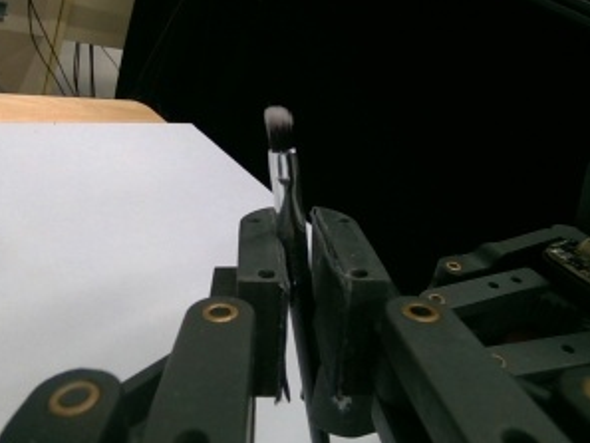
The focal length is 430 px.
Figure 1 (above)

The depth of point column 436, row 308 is 72 mm.
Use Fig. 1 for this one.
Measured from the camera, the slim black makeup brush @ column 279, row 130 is 92 mm away.
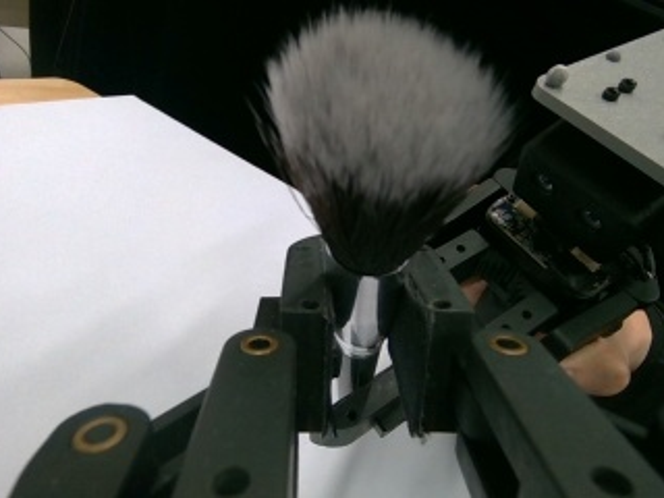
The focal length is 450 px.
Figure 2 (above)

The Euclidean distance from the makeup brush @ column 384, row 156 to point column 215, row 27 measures 1251 mm.
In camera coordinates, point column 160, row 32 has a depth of 1213 mm.
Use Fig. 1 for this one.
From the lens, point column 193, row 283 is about 331 mm away.
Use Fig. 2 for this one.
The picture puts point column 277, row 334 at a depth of 73 mm.
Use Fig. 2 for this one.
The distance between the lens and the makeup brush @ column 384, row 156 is 66 mm.
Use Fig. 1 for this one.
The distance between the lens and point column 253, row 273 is 80 mm.
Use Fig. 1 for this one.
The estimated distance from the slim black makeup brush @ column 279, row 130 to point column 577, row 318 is 120 mm.
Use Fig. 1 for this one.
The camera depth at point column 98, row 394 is 53 mm.
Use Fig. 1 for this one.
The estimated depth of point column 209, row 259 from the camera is 365 mm.
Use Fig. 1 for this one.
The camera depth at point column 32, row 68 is 1450 mm.
